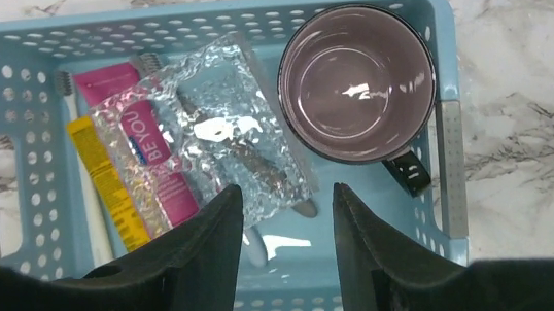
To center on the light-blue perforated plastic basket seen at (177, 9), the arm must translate left.
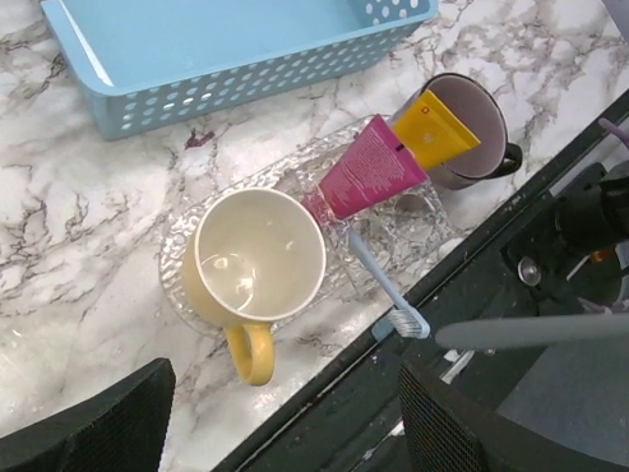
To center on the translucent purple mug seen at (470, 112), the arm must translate right.
